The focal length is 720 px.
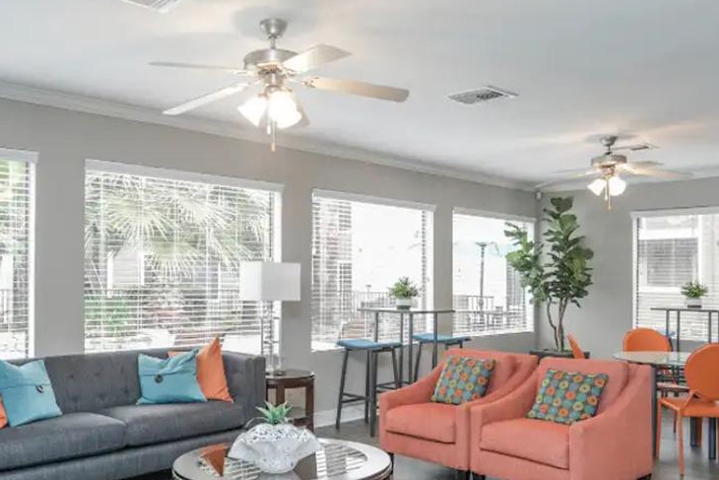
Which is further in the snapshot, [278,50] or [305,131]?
[305,131]

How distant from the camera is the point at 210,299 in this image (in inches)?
233

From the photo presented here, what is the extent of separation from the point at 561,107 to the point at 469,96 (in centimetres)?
81

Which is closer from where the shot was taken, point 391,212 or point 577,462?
point 577,462

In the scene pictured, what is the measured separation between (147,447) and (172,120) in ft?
8.33

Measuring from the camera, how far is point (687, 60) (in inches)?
167

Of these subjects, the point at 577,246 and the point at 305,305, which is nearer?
the point at 305,305

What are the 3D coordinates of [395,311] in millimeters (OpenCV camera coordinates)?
(339, 687, 6790)

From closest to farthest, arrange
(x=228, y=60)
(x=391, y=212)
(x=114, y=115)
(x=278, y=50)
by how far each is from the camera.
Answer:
1. (x=278, y=50)
2. (x=228, y=60)
3. (x=114, y=115)
4. (x=391, y=212)

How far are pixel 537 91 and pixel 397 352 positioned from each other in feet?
11.5

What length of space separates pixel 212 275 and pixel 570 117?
3.14 meters

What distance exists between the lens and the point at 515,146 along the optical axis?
6.89m

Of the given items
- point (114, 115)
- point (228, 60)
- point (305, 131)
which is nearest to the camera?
point (228, 60)

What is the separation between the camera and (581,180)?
29.8 feet

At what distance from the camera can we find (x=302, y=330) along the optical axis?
6.49 m

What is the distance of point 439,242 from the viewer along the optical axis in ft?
26.2

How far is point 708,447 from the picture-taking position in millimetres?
5479

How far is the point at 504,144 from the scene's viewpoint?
679 cm

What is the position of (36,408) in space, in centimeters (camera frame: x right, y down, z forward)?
(-192, 101, 418)

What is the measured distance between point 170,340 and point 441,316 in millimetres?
3329

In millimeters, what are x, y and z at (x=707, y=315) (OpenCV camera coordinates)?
(3949, 868, 8207)

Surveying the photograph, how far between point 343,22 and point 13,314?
3.01 metres

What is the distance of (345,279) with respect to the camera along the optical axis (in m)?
7.00
